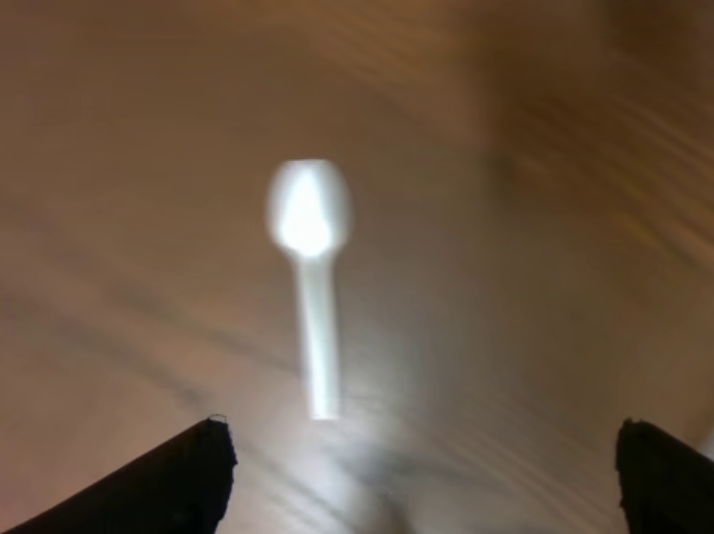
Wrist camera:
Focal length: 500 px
distance from fingertips to the white spoon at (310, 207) (centimetres)? No need to be exact. Say it as you would aloud.
Answer:
Twenty-four centimetres
